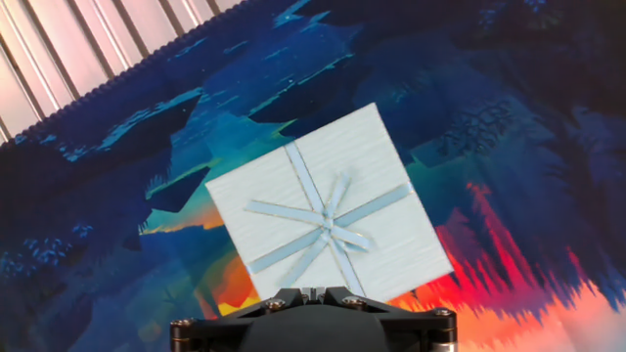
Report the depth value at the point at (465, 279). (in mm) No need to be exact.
Depth: 429 millimetres.
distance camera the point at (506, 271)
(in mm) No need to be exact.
428 millimetres from the camera.
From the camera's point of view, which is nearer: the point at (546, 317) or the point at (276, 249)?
Pretty sure it's the point at (276, 249).
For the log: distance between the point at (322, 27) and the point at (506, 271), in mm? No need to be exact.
I'd say 294 millimetres.
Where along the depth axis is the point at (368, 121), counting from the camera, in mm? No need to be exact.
It's 347 millimetres away.
